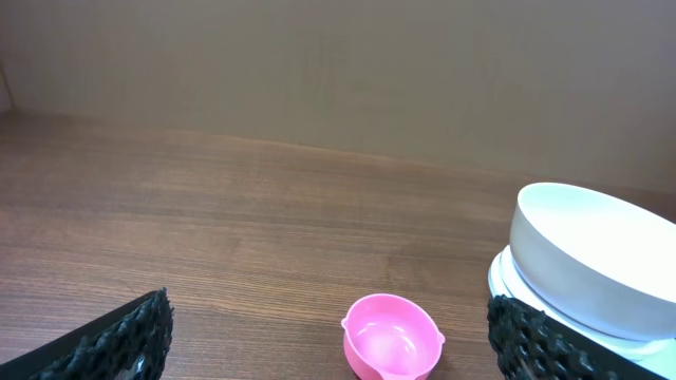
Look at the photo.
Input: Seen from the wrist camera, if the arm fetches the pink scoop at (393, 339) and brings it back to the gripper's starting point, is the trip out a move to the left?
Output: no
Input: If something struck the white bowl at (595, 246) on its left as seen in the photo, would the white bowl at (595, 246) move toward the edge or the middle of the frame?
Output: the edge
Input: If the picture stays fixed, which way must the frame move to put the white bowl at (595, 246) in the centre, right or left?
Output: right
